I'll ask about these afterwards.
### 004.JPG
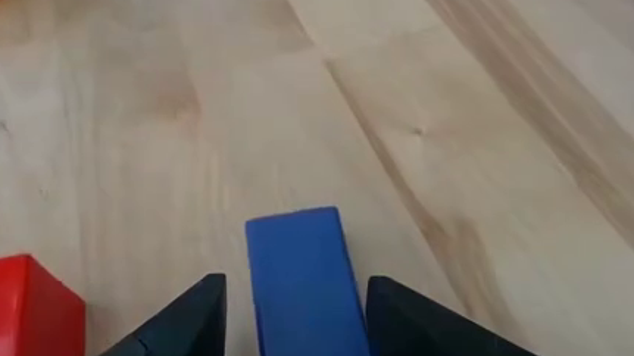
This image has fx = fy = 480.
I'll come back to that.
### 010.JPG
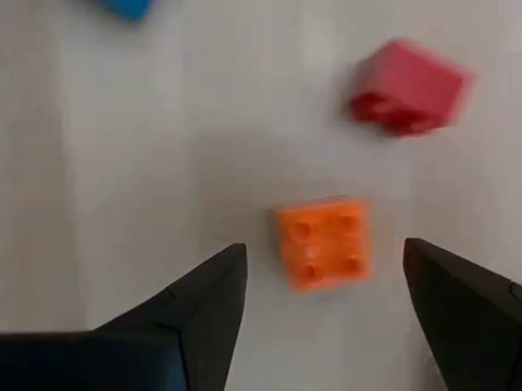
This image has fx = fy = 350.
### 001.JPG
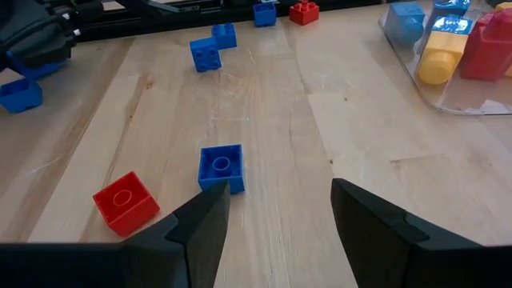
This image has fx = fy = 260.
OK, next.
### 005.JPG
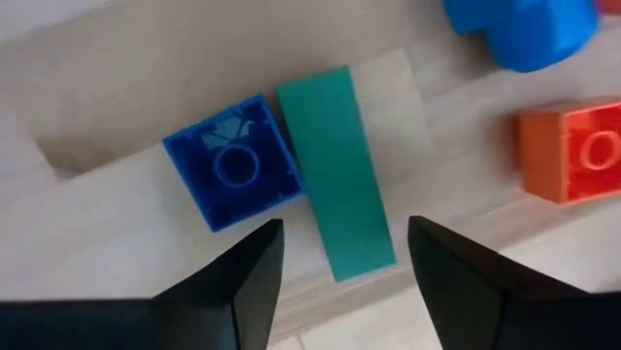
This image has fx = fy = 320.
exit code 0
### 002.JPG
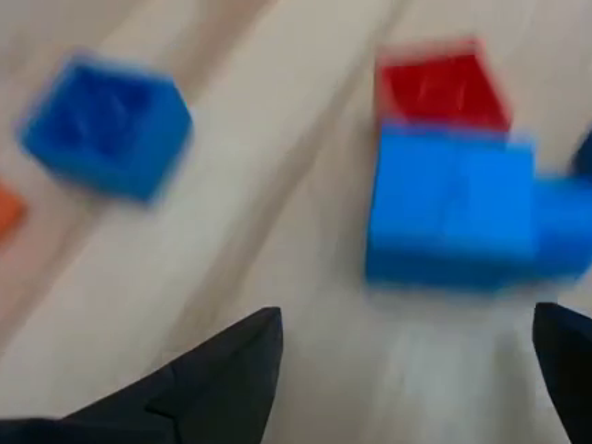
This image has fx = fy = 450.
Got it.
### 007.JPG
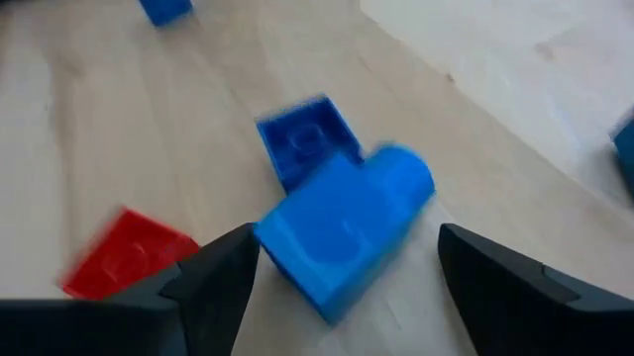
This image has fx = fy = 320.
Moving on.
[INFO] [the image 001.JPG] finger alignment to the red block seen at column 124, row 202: Left: 10.7 centimetres, down: 4.9 centimetres
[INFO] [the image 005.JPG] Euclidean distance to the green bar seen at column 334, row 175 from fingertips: 2.1 centimetres
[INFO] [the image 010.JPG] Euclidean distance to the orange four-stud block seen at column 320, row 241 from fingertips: 2.2 centimetres
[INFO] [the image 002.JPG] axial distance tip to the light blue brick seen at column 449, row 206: 0.7 centimetres
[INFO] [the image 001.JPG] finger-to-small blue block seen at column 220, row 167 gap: 9.9 centimetres
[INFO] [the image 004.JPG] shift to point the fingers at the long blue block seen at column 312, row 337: Right: 0.3 centimetres, down: 0.5 centimetres
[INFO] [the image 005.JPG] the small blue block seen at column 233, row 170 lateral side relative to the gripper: Left
